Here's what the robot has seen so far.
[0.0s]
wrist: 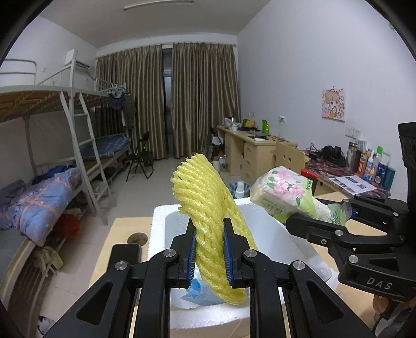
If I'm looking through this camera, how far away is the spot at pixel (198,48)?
8 feet
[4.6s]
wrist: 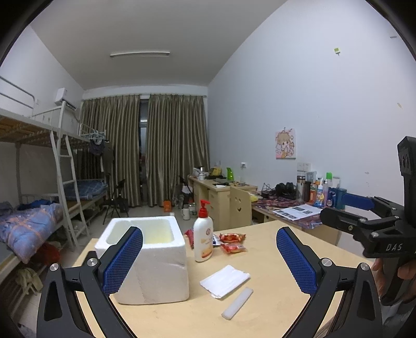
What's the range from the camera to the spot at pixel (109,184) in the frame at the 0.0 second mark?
8 feet
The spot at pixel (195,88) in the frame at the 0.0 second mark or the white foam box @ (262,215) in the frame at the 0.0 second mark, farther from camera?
the spot at pixel (195,88) in the frame at the 0.0 second mark
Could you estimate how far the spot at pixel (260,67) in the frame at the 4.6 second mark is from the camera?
5 feet
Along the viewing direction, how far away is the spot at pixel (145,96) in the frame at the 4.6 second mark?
11 feet
